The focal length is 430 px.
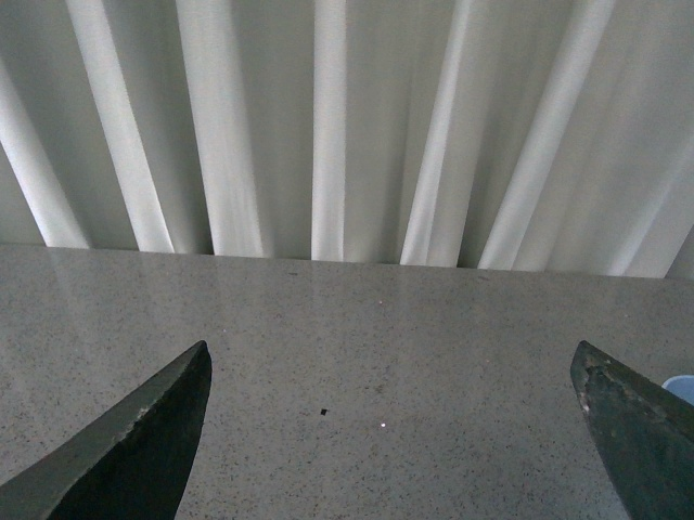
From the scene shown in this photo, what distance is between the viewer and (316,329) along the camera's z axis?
0.52 meters

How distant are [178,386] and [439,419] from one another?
0.38 m

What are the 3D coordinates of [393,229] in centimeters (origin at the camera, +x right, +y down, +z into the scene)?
(7.0, -5.7, 65.8)

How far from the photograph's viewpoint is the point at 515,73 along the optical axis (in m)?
0.53

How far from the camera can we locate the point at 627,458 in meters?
0.08

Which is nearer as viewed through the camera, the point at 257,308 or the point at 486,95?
the point at 486,95

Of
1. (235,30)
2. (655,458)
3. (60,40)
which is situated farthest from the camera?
(60,40)

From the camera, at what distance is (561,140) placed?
53.4cm

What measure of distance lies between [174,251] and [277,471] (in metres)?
0.41

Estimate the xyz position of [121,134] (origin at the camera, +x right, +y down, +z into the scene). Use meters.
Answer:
(-0.288, -0.169, 0.551)

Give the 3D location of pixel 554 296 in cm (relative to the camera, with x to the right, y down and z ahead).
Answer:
(28.7, 4.1, 59.5)

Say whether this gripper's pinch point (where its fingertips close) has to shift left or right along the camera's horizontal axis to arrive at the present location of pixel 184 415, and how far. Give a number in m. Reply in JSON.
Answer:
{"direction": "left", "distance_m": 0.041}

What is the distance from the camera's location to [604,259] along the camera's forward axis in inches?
25.66

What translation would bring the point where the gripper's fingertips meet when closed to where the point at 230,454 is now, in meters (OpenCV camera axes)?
(-0.111, 0.143, 0.276)

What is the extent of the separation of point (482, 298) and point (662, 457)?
527 mm

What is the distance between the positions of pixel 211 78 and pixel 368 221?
0.27 metres

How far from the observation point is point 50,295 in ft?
1.86

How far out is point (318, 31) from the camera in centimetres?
46.4

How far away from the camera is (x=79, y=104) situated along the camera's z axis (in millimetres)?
571

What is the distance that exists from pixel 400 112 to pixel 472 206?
0.563ft

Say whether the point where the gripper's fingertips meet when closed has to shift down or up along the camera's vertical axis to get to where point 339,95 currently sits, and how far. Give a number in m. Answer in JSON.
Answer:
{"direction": "up", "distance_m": 0.220}

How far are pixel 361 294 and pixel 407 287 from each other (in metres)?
0.07

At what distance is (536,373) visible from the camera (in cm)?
47.1

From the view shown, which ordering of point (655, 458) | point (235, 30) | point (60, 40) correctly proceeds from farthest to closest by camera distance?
point (60, 40) → point (235, 30) → point (655, 458)

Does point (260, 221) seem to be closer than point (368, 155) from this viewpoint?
No

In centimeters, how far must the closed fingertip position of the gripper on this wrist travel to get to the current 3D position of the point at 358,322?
43.7
